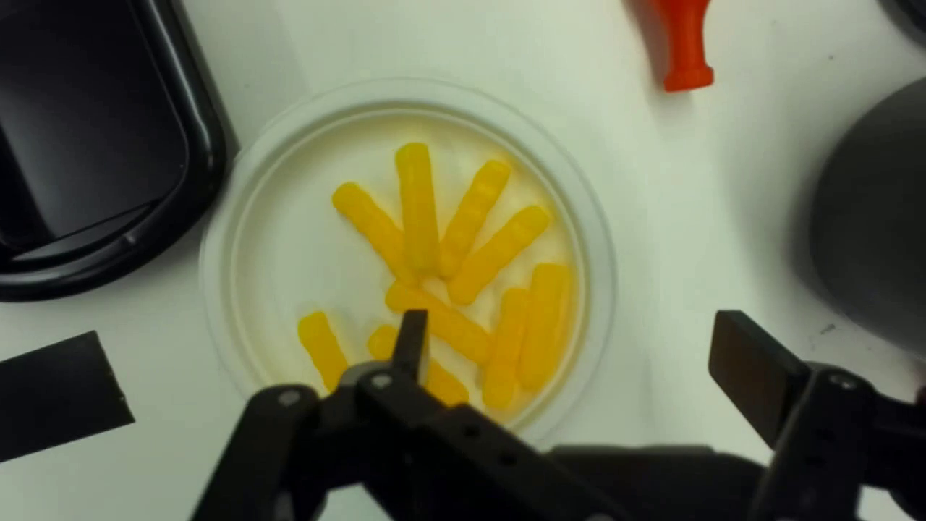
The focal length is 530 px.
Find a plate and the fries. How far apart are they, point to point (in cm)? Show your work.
Plate: at (282, 247), depth ≈ 23.8 cm
Fries: at (419, 210), depth ≈ 22.0 cm
Gap in the image plane ≈ 6.4 cm
Depth gap = 23.8 − 22.0 = 1.8 cm
Straight-line distance = √(gap in the image plane² + depth gap²) = √(6.4² + 1.8²) = 6.6 cm
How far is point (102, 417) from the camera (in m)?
0.26
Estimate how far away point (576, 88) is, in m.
0.21
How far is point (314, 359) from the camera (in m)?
0.24
